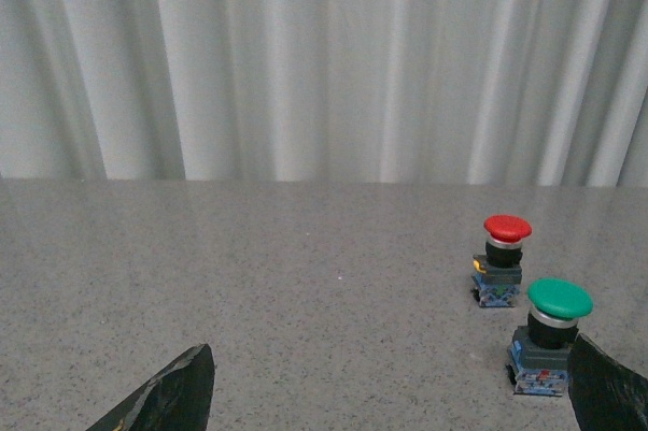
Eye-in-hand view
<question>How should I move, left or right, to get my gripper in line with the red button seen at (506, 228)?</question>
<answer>right</answer>
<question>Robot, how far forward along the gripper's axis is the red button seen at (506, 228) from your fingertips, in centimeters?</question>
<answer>24.0</answer>
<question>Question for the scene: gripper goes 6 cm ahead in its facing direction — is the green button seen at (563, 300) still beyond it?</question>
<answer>Yes</answer>
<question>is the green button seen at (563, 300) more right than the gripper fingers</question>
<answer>Yes</answer>
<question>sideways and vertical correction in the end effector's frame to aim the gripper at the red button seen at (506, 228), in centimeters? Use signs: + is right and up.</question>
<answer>[12.4, -8.0]</answer>
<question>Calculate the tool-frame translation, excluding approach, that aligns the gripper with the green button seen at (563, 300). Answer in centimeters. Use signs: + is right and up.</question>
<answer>[12.5, -8.0]</answer>
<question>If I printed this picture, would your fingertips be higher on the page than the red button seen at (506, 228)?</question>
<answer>No</answer>
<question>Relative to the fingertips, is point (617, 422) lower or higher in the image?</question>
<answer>Lower</answer>
